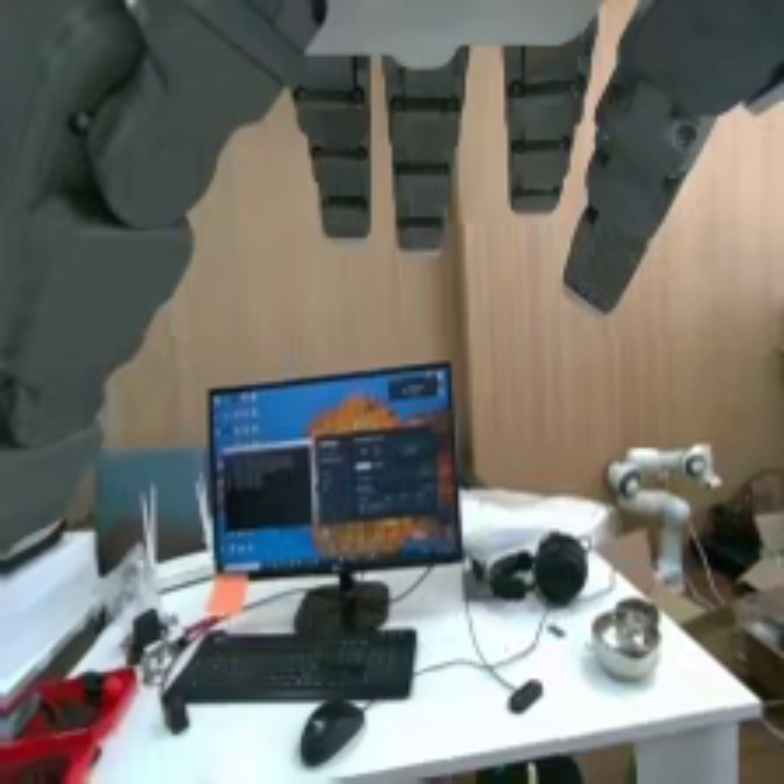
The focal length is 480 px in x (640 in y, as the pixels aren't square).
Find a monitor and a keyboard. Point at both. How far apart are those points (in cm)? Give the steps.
Monitor: at (337, 474), depth ≈ 105.5 cm
Keyboard: at (365, 666), depth ≈ 86.7 cm
Offset across the image ≈ 25.0 cm
Depth offset = 105.5 - 86.7 = 18.8 cm
Total distance = √(offset across the image² + depth offset²) = √(25.0² + 18.8²) = 31.3 cm
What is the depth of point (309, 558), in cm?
104.9
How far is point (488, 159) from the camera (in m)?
2.530
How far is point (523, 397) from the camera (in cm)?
259.3
